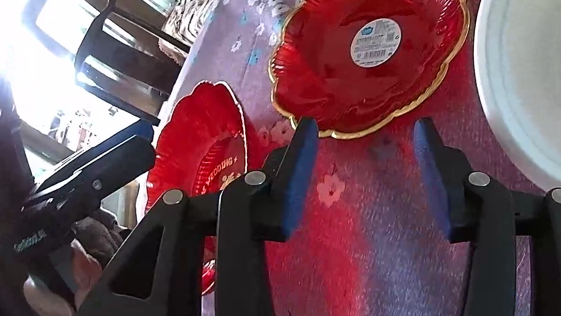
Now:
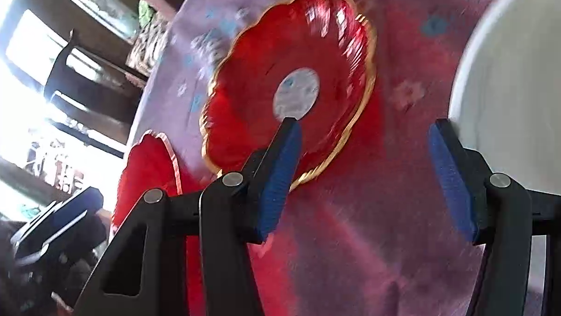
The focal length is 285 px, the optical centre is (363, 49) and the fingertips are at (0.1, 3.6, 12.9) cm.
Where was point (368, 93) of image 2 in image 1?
[465, 33]
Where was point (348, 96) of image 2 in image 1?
[437, 39]
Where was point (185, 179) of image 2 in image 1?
[248, 125]
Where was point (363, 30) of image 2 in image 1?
out of view
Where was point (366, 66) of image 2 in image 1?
[458, 11]
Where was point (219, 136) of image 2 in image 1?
[290, 80]
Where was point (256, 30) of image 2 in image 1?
out of view
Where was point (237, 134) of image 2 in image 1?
[311, 78]
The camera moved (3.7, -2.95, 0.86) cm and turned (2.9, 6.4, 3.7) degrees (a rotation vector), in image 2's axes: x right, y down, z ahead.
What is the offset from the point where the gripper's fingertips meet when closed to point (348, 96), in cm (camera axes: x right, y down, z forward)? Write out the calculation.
Same point in image 1: (437, 39)
Lens distortion: small
Without the rotation = (437, 39) rotated by (-2.9, -6.4, -3.7) degrees = (403, 50)
Parallax in x = 403 - 348 = 55 px
Pixels from centre = 403 - 363 = 40 px
Depth = (focal length * move right - pixels from centre * move ahead) / parallax = (285 * 3.7 - 40 * 0.86) / 55 = (1054.5 - 34.4) / 55 = 1020.1 / 55 = 18.5 cm
Right of the camera = (x - centre x) * depth / focal length = (348 - 363) * 18.5 / 285 = -1.0 cm
Down from the camera = (y - centre y) * depth / focal length = (96 - 49) * 18.5 / 285 = 3.1 cm
From the fingertips = (right, down, depth) - fingertips = (-1.0, 3.1, 18.5) - (0.1, 3.6, 12.9) = (-1.1, -0.5, 5.6) cm
Is that point where the fingertips would close? no
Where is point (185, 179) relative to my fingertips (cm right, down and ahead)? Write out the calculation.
Same point in image 1: (248, 125)
Lens distortion: too large to triangulate
Depth ≈ 17.1 cm
Right of the camera ≈ -13.8 cm
Down from the camera ≈ 10.0 cm
From the fingertips = (right, down, depth) - fingertips = (-13.8, 10.0, 17.1) - (0.1, 3.6, 12.9) = (-13.9, 6.4, 4.2) cm
Is that point where the fingertips would close? no
